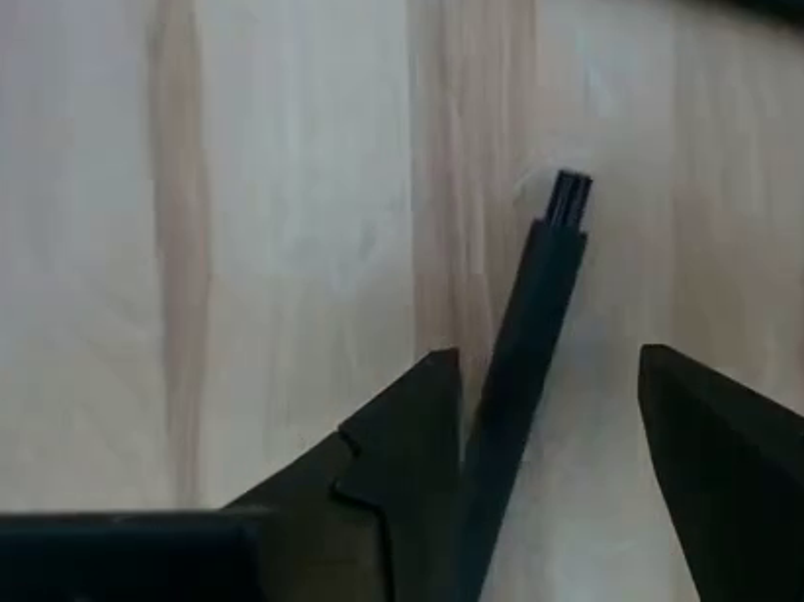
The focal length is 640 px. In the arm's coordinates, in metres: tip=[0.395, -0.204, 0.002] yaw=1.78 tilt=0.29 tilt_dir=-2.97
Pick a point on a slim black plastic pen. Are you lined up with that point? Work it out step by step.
Slim black plastic pen: at (521, 358)
Spot straight below the gripper: (544, 365)
Offset right in the image ≈ -0.004 m
Offset up in the image ≈ 0.002 m
Image right, in the arm's axes = (cos(yaw), sin(yaw)) = (cos(1.78), sin(1.78)) = (-0.208, 0.978)
Image up, in the arm's axes = (-sin(yaw), cos(yaw)) = (-0.978, -0.208)
Move = offset right × image right + offset up × image up = -0.004 × (-0.208, 0.978) + 0.002 × (-0.978, -0.208) = (-0.001, -0.004) m
Target = tip + move = (0.395, -0.204) + (-0.001, -0.004) = (0.394, -0.208) m
Length of the move = √((-0.001)² + (-0.004)²) = 0.004 m
Lined up (within 0.02 m)? 0.004 < 0.02, so yes
